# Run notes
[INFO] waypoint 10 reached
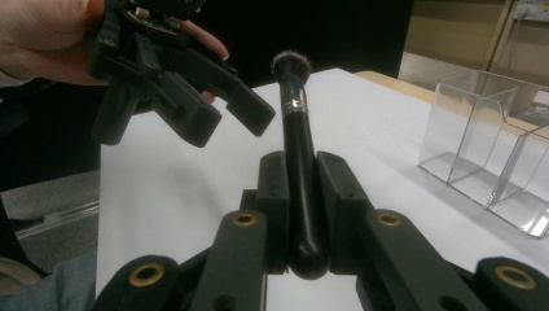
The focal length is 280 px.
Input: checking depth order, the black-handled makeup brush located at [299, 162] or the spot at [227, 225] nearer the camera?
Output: the spot at [227, 225]
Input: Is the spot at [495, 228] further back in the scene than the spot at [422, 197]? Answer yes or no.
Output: no
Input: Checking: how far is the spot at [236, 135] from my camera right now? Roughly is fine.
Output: 416 mm
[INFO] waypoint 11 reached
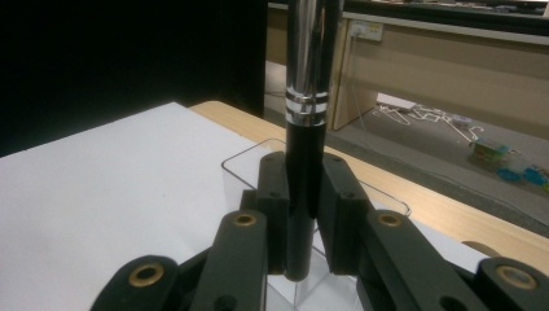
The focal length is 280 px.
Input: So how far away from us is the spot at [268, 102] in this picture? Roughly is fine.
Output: 2276 mm
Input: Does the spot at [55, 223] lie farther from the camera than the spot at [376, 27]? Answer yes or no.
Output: no
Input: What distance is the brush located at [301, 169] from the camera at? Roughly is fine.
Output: 80 mm
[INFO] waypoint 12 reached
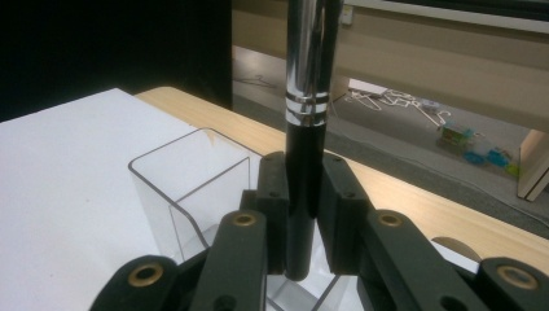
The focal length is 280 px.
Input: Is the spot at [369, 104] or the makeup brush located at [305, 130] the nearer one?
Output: the makeup brush located at [305, 130]
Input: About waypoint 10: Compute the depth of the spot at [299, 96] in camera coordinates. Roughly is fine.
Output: 145 mm
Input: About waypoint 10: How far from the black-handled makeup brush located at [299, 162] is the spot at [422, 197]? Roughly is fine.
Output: 241 mm
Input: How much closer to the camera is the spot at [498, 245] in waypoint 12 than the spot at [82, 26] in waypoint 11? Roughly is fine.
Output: 493 mm
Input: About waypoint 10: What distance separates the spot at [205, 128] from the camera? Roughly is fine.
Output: 152 mm
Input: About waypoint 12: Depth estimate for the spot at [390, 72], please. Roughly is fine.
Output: 1418 mm
